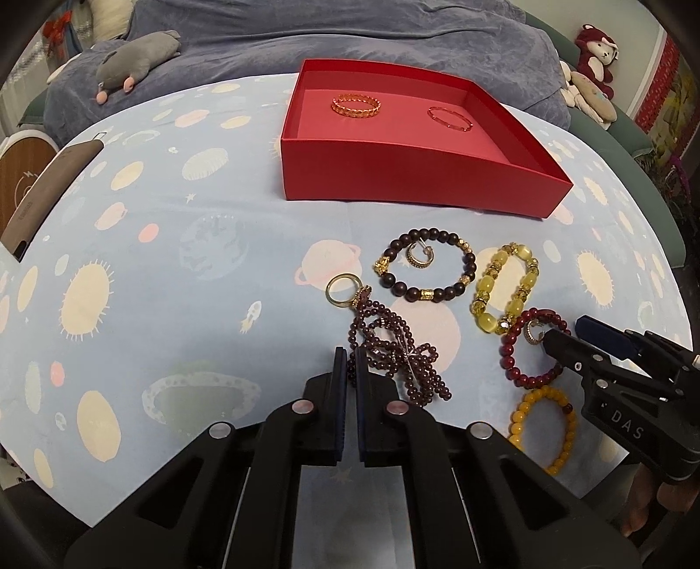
Question: Is the spot at pixel (493, 100) or the spot at pixel (300, 285) the nearer one?
Answer: spot at pixel (300, 285)

Question: Is the spot at pixel (440, 130) or the spot at pixel (396, 424) the nearer one?
Answer: spot at pixel (396, 424)

Question: Is the spot at pixel (454, 405) or the spot at pixel (343, 95) the nearer one?
Answer: spot at pixel (454, 405)

Question: How far from the camera would you say the spot at pixel (469, 185) is (centimeters)?
Answer: 17.3

Question: Determine the distance from the spot at pixel (396, 424) to the spot at pixel (300, 285). (Unit: centimeters)
Answer: 9.9

Question: How far apart, point to point, are the spot at pixel (454, 405) and the spot at pixel (469, 185) (centimeters)?
Answer: 14.8

Question: Any idea how far the spot at pixel (493, 100) is from the spot at pixel (440, 130) (centimeters)?
Answer: 9.8

